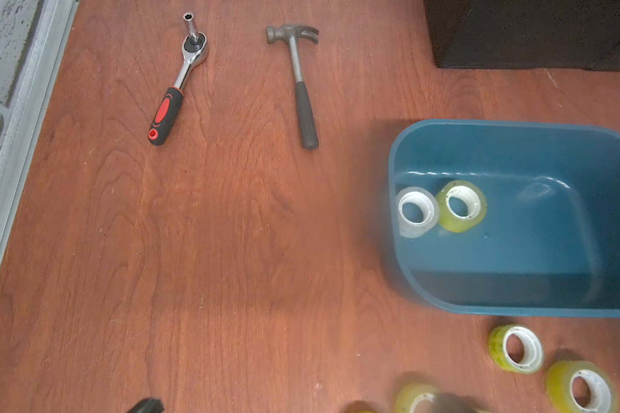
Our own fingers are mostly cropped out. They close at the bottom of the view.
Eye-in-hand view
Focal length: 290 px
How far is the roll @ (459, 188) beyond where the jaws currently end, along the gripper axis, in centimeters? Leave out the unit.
22.7
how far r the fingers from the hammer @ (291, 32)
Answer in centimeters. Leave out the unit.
40.4
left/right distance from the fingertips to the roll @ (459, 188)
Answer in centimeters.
right: 16.4
